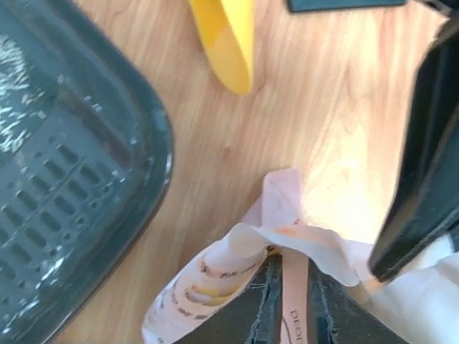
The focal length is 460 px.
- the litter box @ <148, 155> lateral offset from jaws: 77 mm left.
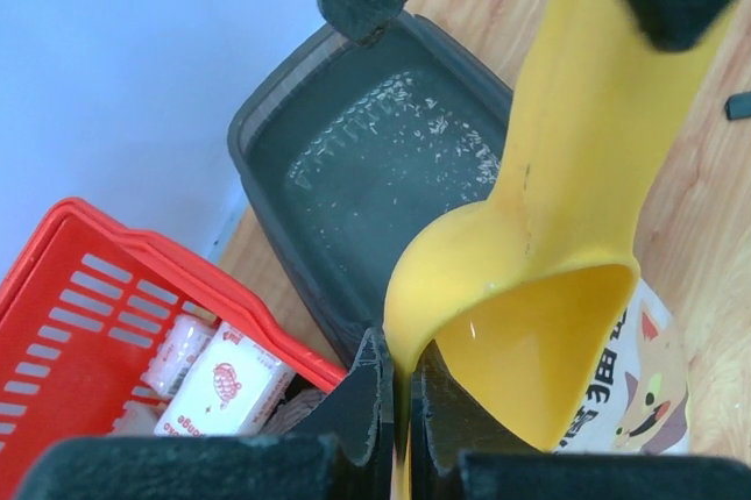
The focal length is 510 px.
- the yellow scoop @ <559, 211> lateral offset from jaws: 35 mm right.
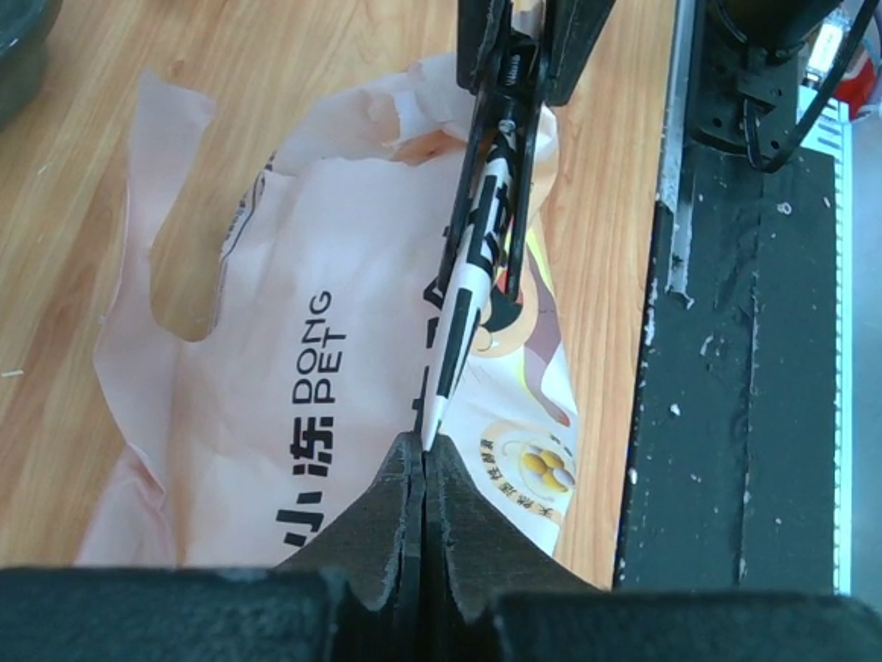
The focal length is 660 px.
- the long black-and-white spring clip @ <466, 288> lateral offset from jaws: 9 mm right.
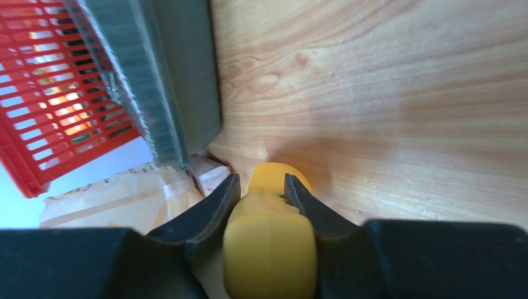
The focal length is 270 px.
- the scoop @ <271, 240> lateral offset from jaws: 9 mm right.
